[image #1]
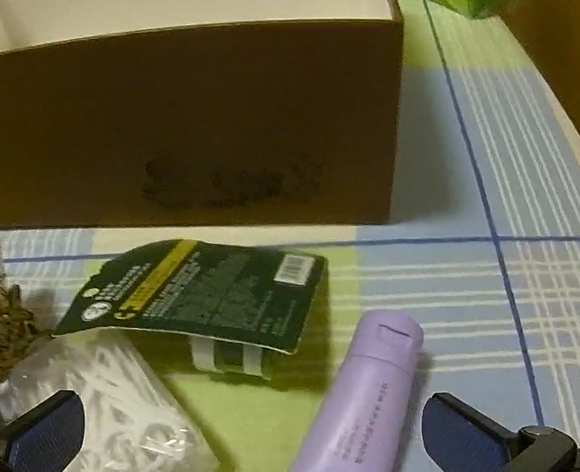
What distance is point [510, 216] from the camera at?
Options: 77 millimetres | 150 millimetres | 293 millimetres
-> 293 millimetres
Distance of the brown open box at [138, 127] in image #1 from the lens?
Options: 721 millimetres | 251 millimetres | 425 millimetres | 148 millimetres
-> 251 millimetres
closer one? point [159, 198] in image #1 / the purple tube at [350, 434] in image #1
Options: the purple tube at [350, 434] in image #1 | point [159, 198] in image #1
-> the purple tube at [350, 434] in image #1
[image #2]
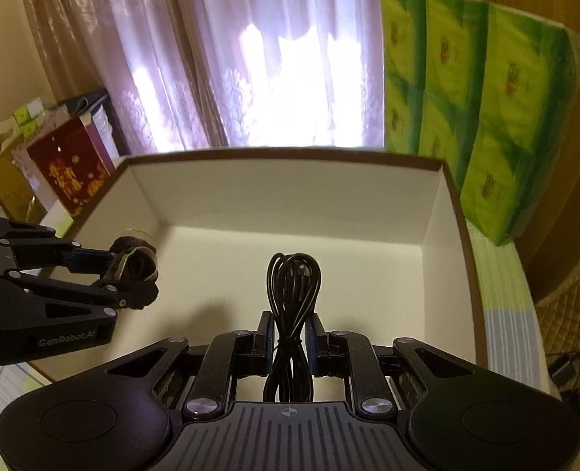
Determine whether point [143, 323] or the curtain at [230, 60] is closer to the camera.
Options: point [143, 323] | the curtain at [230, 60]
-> point [143, 323]
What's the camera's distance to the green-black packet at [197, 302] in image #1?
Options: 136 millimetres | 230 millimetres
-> 230 millimetres
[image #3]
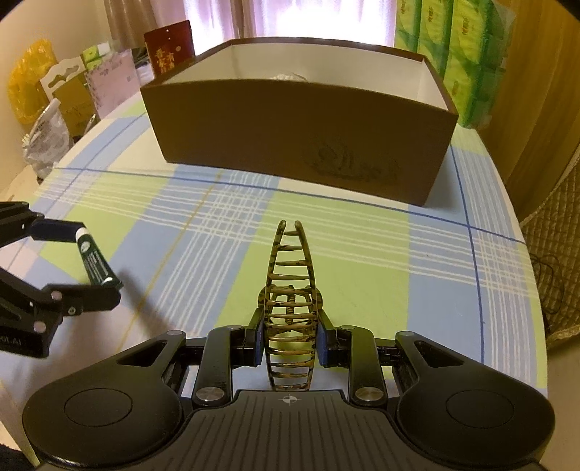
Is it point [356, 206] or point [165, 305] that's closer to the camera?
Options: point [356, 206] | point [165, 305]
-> point [165, 305]
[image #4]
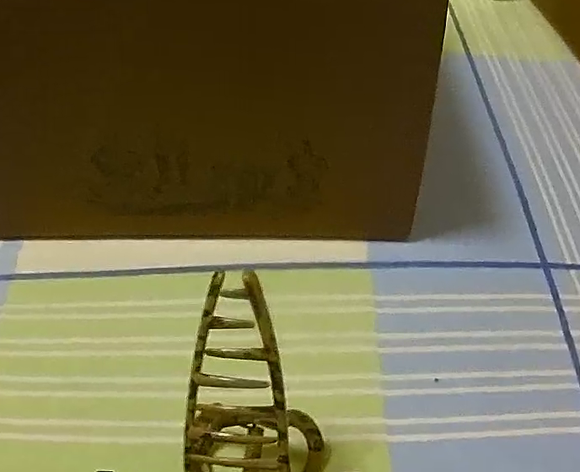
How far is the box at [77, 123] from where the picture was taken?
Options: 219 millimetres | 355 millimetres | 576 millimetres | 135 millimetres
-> 219 millimetres
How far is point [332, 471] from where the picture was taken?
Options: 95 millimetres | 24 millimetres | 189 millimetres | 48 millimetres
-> 189 millimetres
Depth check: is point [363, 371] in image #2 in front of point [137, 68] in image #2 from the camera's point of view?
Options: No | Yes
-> Yes
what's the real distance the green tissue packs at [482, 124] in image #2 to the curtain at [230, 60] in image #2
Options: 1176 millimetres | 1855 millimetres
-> 1176 millimetres
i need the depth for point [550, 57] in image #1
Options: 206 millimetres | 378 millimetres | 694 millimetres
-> 694 millimetres
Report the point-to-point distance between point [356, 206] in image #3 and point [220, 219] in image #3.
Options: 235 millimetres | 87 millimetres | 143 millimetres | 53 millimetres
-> 143 millimetres
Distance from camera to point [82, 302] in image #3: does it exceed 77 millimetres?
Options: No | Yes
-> Yes
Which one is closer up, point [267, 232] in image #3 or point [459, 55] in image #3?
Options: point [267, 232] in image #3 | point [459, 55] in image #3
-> point [267, 232] in image #3
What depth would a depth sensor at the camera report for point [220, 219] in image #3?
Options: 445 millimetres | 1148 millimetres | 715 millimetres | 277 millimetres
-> 277 millimetres
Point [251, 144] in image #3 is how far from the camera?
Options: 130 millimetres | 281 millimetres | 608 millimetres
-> 281 millimetres
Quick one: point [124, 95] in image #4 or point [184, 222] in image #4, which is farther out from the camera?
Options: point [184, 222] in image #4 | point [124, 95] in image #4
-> point [184, 222] in image #4
